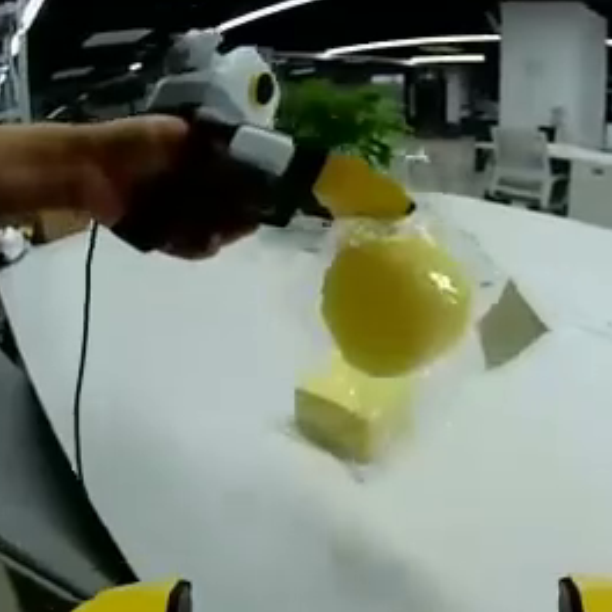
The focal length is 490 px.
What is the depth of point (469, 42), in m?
4.577
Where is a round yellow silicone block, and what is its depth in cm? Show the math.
Position in the image: (397, 295)
Edges: (338, 349), (442, 246)
Size in the image = sqrt((442 - 338)^2 + (349 - 246)^2) = 146 px
True size: about 7.6 cm
Depth = focal length * true size / size in the image = 490 * 7.6 / 146 = 25.5 cm
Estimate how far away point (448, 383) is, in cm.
48.9
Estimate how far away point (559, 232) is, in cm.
100.9
